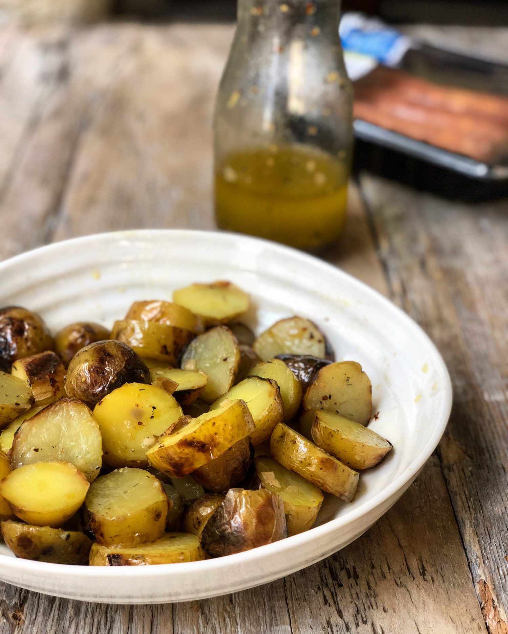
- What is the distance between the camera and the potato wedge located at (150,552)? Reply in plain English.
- The z-distance from the camera to the potato wedge located at (150,552) is 41.3cm.
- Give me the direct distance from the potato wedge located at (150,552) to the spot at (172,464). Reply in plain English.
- The Euclidean distance from the potato wedge located at (150,552) to the spot at (172,464) measures 3.9cm.
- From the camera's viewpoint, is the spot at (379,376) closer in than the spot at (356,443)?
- No
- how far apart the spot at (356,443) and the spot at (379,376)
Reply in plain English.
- The estimated distance from the spot at (379,376) to the spot at (356,443) is 7.8cm.
